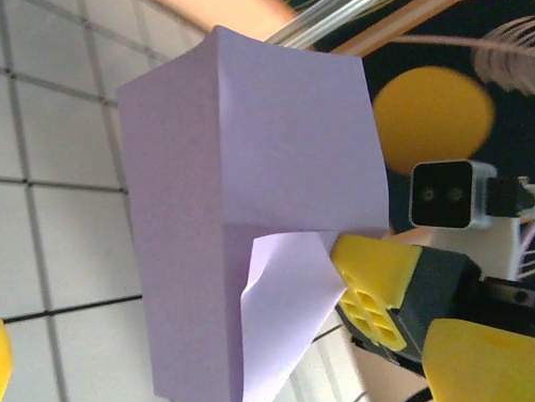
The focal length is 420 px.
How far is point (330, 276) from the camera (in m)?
0.208
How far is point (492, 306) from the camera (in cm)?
21.9
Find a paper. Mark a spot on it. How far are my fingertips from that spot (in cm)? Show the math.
Where the fingertips would meet: pixel (215, 340), depth ≈ 9.4 cm
Paper: pixel (252, 145), depth ≈ 20.7 cm
Ahead = object depth - fingertip depth = 20.7 - 9.4 = 11.3 cm
Right of the fingertips ≈ 2.0 cm
Down from the fingertips ≈ -5.4 cm
Distance = √(ahead² + right² + down²) = √(11.3² + 2.0² + (-5.4)²) = 12.7 cm
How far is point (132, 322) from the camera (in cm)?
34.9
